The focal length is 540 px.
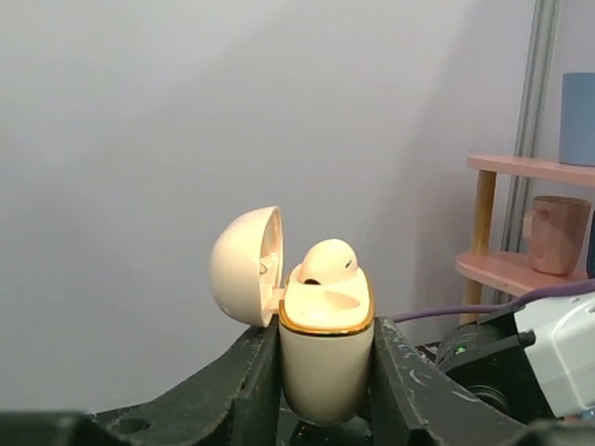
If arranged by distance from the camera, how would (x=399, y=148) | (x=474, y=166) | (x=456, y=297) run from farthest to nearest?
(x=456, y=297) → (x=399, y=148) → (x=474, y=166)

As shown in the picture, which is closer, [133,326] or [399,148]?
[133,326]

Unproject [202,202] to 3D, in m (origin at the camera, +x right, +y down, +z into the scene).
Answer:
(-0.128, -0.027, 0.746)

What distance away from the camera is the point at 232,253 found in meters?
0.118

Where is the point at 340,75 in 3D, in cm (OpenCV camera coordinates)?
(6.4, -21.5, 80.0)

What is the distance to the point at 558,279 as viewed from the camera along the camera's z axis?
30.21 inches

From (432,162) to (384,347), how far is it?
0.840 m

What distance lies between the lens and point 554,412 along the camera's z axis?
28.7 cm

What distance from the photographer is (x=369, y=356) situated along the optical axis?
0.122m

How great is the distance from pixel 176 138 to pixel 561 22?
689 millimetres

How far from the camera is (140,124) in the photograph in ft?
2.253

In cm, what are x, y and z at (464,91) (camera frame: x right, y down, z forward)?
(28.6, -22.3, 91.5)

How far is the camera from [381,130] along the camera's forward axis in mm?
854

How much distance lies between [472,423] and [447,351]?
0.892ft

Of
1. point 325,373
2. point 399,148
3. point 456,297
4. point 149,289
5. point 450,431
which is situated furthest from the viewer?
point 456,297

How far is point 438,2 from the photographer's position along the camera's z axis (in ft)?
2.790

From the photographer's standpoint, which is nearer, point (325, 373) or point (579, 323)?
point (325, 373)

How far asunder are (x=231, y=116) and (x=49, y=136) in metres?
0.223

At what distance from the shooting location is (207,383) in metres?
0.093

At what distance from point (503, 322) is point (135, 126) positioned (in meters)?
0.519

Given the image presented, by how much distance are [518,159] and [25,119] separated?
2.236 feet

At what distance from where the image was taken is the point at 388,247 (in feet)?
2.993

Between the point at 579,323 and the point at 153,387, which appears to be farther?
the point at 153,387
